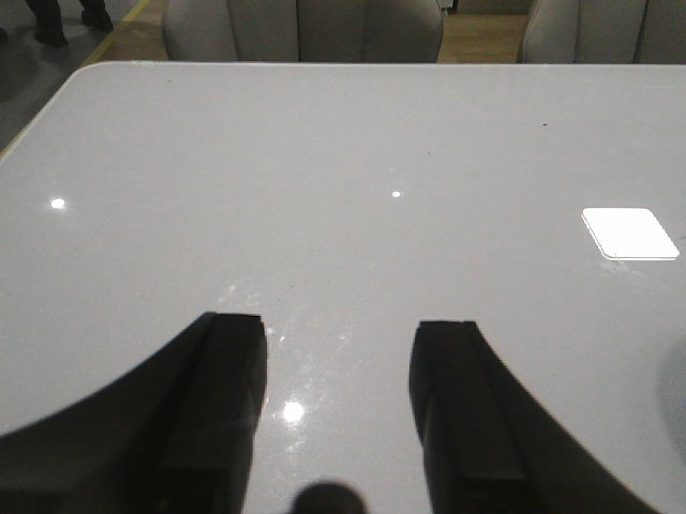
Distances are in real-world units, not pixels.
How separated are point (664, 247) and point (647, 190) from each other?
0.315 feet

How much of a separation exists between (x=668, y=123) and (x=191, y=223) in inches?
23.51

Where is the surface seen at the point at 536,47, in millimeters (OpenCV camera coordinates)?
(310, -300, 854)

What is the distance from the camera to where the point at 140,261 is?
1.523 ft

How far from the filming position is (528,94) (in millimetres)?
732

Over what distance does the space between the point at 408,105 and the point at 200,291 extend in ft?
1.320

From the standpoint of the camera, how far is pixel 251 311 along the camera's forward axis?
421mm

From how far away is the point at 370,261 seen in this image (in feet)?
1.536

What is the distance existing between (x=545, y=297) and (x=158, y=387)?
405 millimetres

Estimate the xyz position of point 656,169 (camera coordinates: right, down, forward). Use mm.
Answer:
(347, -71, 589)

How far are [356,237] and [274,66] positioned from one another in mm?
411

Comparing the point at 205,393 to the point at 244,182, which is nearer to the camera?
the point at 205,393

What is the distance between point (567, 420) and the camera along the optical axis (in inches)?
13.90

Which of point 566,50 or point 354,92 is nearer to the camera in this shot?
point 354,92

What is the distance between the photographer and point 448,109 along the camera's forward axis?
2.278 feet

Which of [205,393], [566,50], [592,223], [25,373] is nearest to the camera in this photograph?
[205,393]

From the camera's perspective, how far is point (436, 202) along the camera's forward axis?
0.536m

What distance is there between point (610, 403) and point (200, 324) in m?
0.345

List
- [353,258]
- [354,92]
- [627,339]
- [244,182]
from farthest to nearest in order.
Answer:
[354,92]
[244,182]
[353,258]
[627,339]

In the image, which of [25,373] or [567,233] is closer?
[25,373]

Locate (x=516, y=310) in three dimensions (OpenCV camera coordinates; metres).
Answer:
(0.139, 0.062, 0.427)

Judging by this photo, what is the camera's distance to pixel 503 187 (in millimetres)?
559

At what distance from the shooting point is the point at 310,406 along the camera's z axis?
1.171 feet
